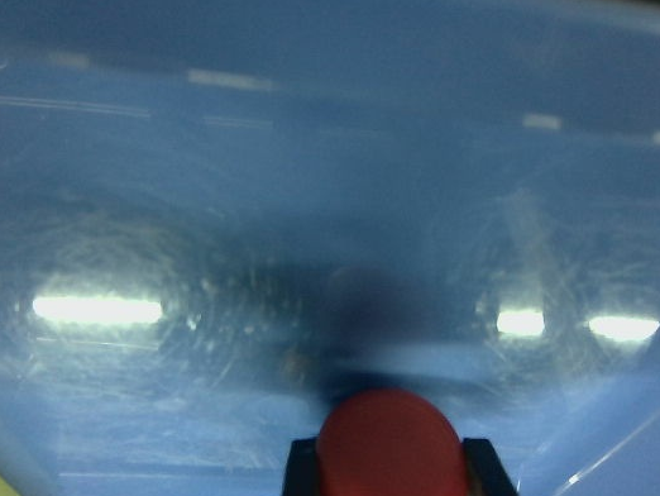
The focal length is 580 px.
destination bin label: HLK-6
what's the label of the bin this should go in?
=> HLK-6
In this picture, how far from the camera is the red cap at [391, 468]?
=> 134 mm
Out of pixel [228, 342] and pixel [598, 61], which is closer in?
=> Pixel [598, 61]
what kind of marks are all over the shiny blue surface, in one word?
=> scratches
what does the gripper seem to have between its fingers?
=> a round red object
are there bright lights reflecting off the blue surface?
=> yes, there are
